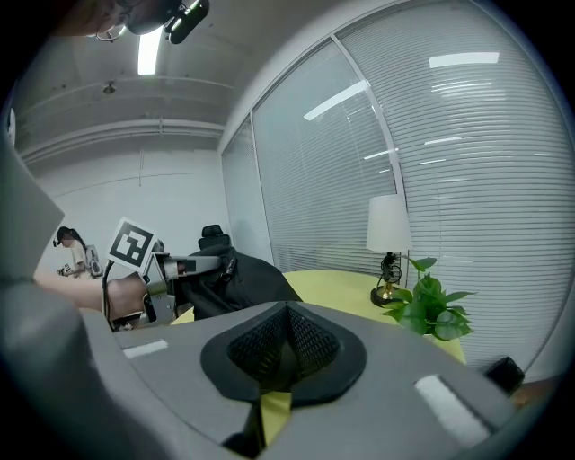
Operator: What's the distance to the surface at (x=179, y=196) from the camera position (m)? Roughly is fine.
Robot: The surface at (x=179, y=196) sits 1.79 meters from the camera.
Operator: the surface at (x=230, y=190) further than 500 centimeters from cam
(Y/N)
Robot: N
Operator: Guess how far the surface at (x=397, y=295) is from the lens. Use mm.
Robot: Looking through the camera, the surface at (x=397, y=295) is about 270 millimeters away.
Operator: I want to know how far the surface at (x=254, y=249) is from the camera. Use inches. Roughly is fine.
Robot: Along the camera's viewing axis, the surface at (x=254, y=249) is 64 inches out.
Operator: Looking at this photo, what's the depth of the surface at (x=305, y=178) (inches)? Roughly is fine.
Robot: Measured from the camera, the surface at (x=305, y=178) is 36 inches away.
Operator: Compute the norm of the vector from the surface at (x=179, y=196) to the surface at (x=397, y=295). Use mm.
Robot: In the real scene, the surface at (x=179, y=196) and the surface at (x=397, y=295) are separated by 2629 millimeters, point to point.
